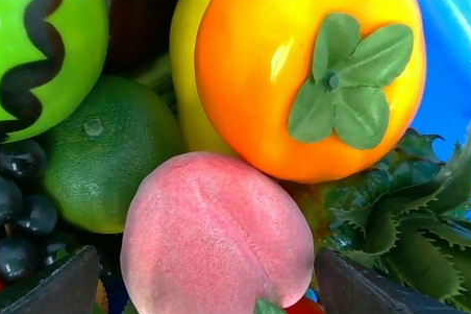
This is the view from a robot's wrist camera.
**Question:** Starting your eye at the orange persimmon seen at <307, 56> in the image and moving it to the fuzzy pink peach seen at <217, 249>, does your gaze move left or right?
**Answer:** Left.

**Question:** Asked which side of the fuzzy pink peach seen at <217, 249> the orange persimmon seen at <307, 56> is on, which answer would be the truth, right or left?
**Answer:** Right.

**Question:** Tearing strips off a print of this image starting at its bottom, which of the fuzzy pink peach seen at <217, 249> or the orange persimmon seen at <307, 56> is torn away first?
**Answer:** The fuzzy pink peach.

